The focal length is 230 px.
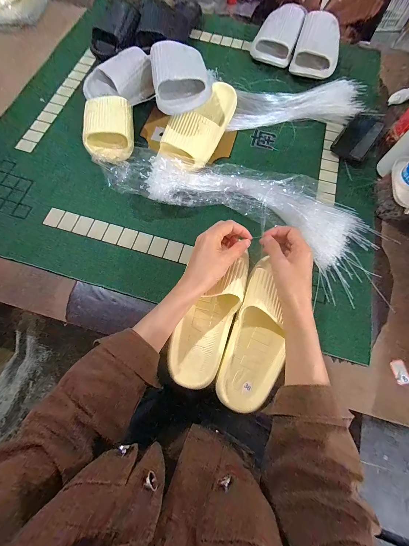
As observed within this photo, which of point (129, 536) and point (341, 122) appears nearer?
point (129, 536)

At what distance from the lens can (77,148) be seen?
0.547 m

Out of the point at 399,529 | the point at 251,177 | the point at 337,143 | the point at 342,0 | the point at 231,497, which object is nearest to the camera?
the point at 231,497

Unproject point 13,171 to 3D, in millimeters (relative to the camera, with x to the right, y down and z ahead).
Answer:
(-412, -217, 489)

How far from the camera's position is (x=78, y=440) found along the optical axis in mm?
255

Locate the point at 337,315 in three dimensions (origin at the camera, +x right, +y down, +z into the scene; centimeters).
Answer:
(22.9, 7.3, 39.0)

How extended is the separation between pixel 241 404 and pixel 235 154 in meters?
0.505

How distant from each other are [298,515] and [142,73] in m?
0.768

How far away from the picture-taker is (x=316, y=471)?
246 millimetres

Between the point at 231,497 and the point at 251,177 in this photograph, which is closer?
the point at 231,497

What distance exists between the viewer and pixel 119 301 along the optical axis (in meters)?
0.399

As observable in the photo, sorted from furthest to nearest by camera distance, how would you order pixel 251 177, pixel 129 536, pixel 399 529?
pixel 399 529 → pixel 251 177 → pixel 129 536

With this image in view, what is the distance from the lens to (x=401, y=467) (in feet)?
2.997

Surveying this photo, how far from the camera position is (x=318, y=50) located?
23.02 inches

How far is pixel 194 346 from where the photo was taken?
35.9 cm

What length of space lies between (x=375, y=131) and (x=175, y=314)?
0.634m

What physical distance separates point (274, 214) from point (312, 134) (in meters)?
0.263

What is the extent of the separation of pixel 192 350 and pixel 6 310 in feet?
2.558

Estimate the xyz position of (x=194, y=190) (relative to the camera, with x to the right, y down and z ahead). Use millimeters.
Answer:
(-20, -161, 447)

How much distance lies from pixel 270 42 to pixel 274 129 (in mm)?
284

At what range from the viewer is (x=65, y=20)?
0.798 meters

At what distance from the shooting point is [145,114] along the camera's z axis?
1.761ft

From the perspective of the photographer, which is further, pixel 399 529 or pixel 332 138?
pixel 399 529
